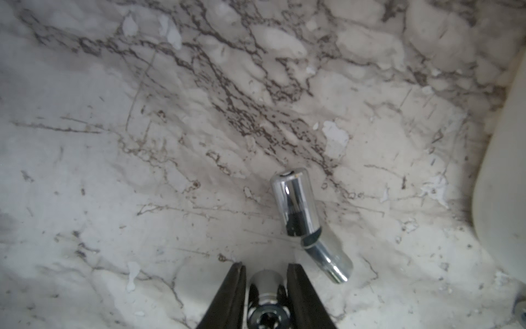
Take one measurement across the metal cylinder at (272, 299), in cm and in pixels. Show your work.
True size ≈ 1.7 cm
Edge pixels: (248, 299), (286, 299)
Apparent size = 286 − 248 = 38 px
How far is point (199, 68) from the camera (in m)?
0.09
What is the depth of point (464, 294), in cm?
10.5
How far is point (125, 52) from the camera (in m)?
0.08
